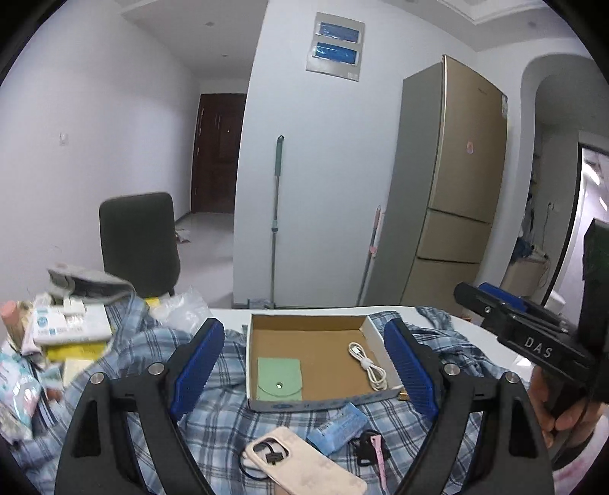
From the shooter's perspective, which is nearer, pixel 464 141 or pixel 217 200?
pixel 464 141

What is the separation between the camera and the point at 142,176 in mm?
2011

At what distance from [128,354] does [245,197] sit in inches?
47.60

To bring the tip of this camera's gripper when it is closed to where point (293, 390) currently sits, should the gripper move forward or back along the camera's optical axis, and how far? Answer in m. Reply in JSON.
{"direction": "forward", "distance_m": 0.185}

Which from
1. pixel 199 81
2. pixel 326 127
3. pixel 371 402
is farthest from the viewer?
pixel 199 81

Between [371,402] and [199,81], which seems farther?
[199,81]

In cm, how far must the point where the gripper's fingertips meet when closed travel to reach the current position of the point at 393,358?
5.5

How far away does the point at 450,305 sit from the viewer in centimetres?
122.2

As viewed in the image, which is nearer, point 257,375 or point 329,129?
point 257,375

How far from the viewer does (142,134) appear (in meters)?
1.781

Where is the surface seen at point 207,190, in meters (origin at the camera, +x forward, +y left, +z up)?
(3.722, 1.687, 1.165)

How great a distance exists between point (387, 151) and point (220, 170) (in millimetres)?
3134

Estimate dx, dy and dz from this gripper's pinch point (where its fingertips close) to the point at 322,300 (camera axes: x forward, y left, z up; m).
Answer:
(1.537, -0.129, -0.279)

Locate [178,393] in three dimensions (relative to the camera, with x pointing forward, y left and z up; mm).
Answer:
(62, 43, -47)

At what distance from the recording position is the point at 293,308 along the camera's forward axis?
1.666 meters

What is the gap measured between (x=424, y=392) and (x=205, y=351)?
8.9 cm

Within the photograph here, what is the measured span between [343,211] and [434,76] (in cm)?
99.6

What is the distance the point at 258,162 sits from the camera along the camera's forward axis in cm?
126.1

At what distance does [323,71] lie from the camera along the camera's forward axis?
1.067m

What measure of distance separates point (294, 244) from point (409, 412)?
125.2 cm

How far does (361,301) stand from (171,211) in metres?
1.429

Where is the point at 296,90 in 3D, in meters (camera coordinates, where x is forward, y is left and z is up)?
(1.111, 0.045, 0.968)

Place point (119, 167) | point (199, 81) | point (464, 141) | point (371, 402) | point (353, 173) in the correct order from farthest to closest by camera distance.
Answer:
point (199, 81)
point (119, 167)
point (353, 173)
point (464, 141)
point (371, 402)

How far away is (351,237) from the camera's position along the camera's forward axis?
1.503 metres

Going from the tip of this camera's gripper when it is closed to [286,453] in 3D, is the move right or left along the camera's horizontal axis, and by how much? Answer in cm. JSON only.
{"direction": "left", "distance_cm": 2.2}

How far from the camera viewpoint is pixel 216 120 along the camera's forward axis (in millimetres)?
3264

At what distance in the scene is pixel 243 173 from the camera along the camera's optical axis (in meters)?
1.272
